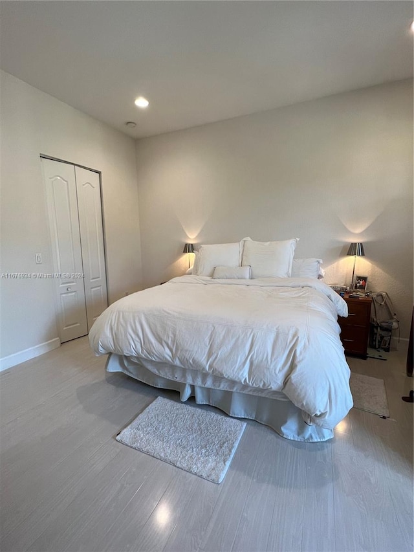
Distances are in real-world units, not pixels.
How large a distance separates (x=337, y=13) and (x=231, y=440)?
297cm

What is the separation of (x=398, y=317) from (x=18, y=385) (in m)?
3.84

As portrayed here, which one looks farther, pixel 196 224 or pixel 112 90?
pixel 196 224

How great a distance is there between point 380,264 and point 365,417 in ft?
5.80

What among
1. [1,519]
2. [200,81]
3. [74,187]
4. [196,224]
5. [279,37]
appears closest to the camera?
[1,519]

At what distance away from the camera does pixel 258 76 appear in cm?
248

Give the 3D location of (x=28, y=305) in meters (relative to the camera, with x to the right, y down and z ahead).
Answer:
(-1.86, 0.31, 2.61)

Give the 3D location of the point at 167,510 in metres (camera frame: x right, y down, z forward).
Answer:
(-0.18, 1.07, 1.15)

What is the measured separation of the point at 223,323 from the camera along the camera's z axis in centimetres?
160

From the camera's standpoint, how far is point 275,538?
1030 millimetres

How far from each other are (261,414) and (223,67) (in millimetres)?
2936

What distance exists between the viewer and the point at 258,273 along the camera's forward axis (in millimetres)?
2836

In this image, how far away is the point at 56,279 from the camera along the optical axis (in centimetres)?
293

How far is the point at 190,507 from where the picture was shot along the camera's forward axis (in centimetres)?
115

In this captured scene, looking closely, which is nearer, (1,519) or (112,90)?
(1,519)

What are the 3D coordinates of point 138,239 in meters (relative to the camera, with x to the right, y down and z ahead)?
(-1.15, -0.61, 4.22)

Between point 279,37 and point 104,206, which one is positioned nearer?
point 279,37

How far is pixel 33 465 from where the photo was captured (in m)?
1.38

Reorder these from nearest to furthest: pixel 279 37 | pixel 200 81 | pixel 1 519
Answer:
pixel 1 519 < pixel 279 37 < pixel 200 81

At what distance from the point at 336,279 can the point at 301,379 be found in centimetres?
208

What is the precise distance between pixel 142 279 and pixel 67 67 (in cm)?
285

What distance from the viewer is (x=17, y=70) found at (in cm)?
231

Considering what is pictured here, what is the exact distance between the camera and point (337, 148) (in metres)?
2.89
